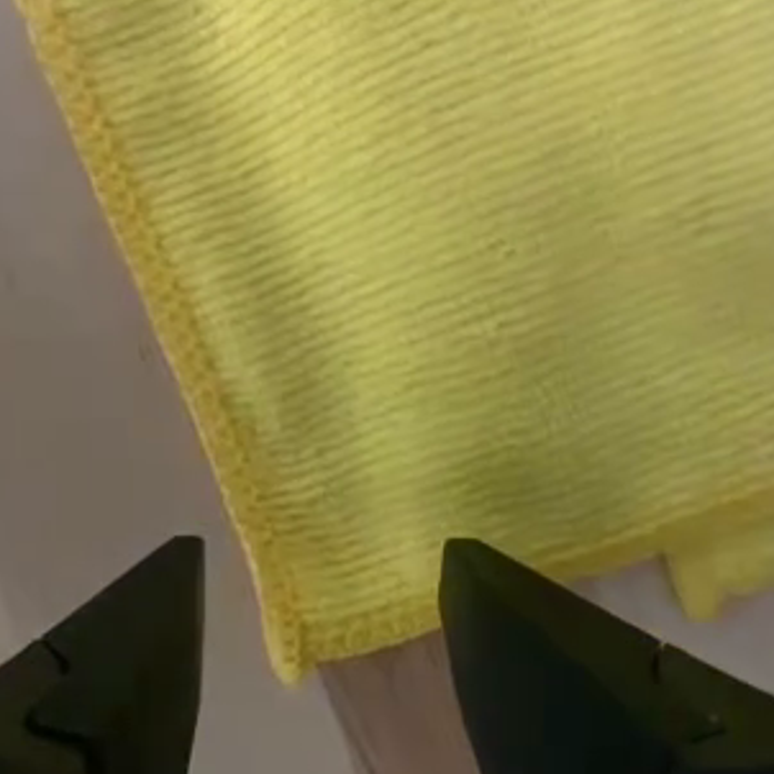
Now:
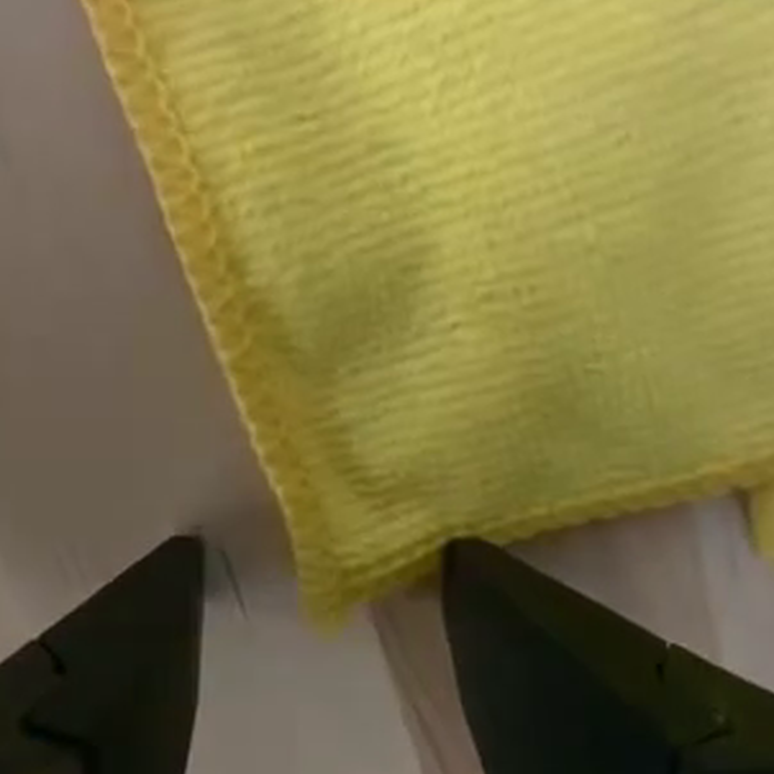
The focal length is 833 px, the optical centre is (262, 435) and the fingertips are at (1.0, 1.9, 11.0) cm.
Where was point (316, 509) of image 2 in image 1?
[280, 567]
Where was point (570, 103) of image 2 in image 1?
[464, 227]
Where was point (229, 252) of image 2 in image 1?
[205, 353]
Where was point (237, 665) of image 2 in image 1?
[211, 718]
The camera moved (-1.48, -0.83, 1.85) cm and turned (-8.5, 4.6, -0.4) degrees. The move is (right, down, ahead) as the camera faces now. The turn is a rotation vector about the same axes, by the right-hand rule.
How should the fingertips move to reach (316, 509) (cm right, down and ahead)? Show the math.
In image 1: (280, 567)
Lens distortion: small
With the camera's turn undone = (280, 567) rotated by (8.5, -4.6, 0.4) degrees = (213, 442)
Shift in x = 213 - 316 = -103 px
Pixels from centre = 213 - 262 = -49 px
Depth = (focal length × move right - pixels from centre × move ahead) / shift = (833 × (-1.48) - (-49) × 1.85) / (-103) = (-1232.84 - (-90.65)) / (-103) = -1142.19 / (-103) = 11.1 cm
Right of the camera = (x - centre x) × depth / focal length = (316 - 262) × 11.1 / 833 = 0.7 cm
Down from the camera = (y - centre y) × depth / focal length = (509 - 435) × 11.1 / 833 = 1.0 cm
From the fingertips = (right, down, depth) - fingertips = (0.7, 1.0, 11.1) - (1.0, 1.9, 11.0) = (-0.3, -0.9, 0.1) cm
Between the fingers? yes
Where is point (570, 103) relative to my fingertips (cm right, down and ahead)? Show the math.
In image 1: (464, 227)
Lens distortion: small
With the camera's turn undone = (464, 227) rotated by (8.5, -4.6, 0.4) degrees = (404, 96)
Shift in x = 404 - 570 = -166 px
Pixels from centre = 404 - 262 = 142 px
Depth = (focal length × move right - pixels from centre × move ahead) / shift = (833 × (-1.48) - 142 × 1.85) / (-166) = (-1232.84 - 262.7) / (-166) = -1495.54 / (-166) = 9.0 cm
Right of the camera = (x - centre x) × depth / focal length = (570 - 262) × 9.0 / 833 = 3.3 cm
Down from the camera = (y - centre y) × depth / focal length = (103 - 435) × 9.0 / 833 = -3.6 cm
From the fingertips = (right, down, depth) - fingertips = (3.3, -3.6, 9.0) - (1.0, 1.9, 11.0) = (2.3, -5.5, -2.0) cm
Between the fingers? no
